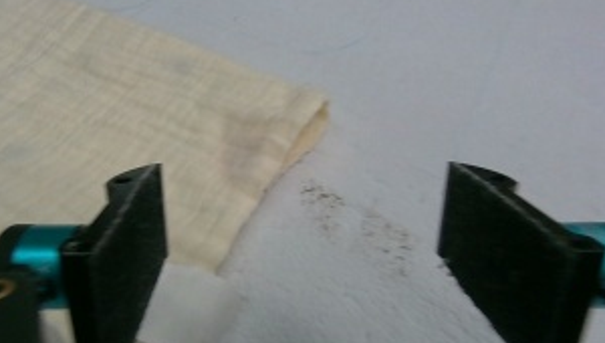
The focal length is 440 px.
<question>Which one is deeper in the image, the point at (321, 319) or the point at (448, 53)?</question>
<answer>the point at (448, 53)</answer>
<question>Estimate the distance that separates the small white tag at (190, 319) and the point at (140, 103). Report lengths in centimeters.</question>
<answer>about 11.3 centimetres</answer>
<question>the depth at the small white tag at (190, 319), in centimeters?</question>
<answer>about 13.6 centimetres</answer>
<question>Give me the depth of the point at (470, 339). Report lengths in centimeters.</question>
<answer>about 14.8 centimetres</answer>
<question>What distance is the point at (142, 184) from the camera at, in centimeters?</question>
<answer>about 9.0 centimetres</answer>
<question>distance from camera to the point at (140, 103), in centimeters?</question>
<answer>about 20.5 centimetres</answer>
